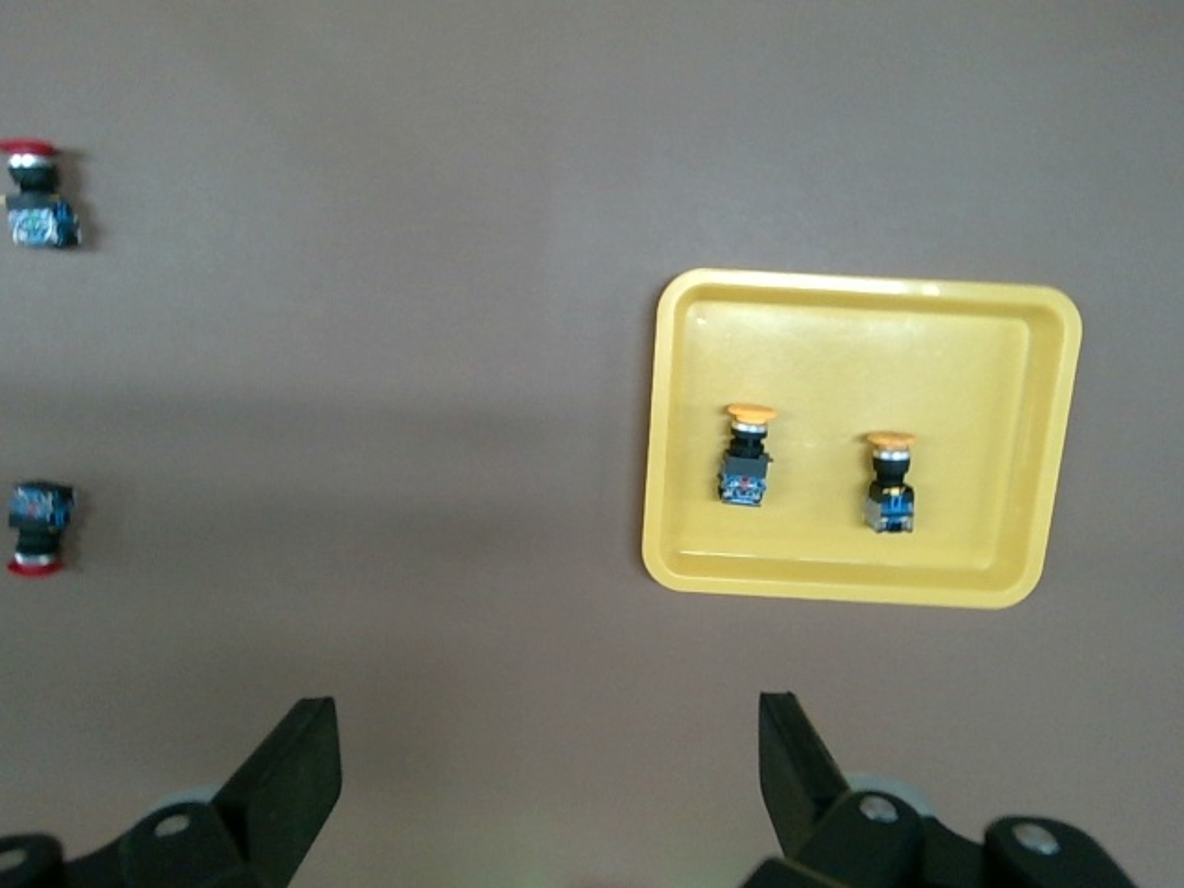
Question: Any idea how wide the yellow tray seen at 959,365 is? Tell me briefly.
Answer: 33.2 cm

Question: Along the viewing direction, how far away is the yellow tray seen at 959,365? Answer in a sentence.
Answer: I'd say 58.7 cm.

